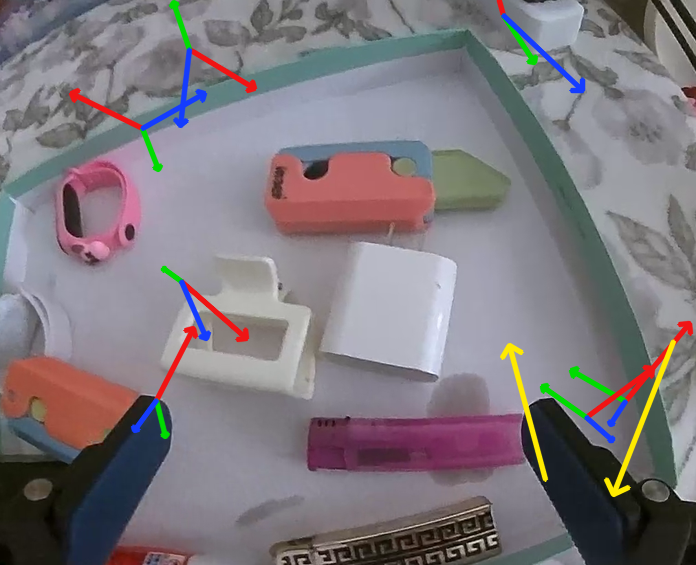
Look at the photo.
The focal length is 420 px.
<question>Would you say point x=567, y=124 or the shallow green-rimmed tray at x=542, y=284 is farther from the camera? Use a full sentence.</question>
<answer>Depth comparison of point x=567, y=124 and the shallow green-rimmed tray at x=542, y=284: the farther is point x=567, y=124.</answer>
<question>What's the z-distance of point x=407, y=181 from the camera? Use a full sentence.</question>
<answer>The distance between the lens and point x=407, y=181 is 0.167 m.</answer>
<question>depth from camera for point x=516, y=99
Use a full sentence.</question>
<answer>From where the picture was taken, point x=516, y=99 is about 0.172 m away.</answer>
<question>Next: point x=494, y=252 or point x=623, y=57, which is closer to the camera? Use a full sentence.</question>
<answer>Point x=494, y=252 and point x=623, y=57 differ in depth, and the closer of them is point x=494, y=252.</answer>
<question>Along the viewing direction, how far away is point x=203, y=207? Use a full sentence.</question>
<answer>Point x=203, y=207 is at a depth of 0.199 m.</answer>
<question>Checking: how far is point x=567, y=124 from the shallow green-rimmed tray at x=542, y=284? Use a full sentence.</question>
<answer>In the real scene, point x=567, y=124 and the shallow green-rimmed tray at x=542, y=284 are separated by 0.100 m, point to point.</answer>
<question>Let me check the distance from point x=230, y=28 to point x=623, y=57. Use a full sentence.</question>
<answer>The real-world distance between point x=230, y=28 and point x=623, y=57 is approximately 0.279 m.</answer>
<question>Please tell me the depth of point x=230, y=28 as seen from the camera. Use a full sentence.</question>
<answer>Point x=230, y=28 appears at a camera distance of 0.257 m.</answer>
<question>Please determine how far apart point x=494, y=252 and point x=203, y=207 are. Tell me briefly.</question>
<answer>Straight-line distance, point x=494, y=252 to point x=203, y=207: 0.139 m.</answer>
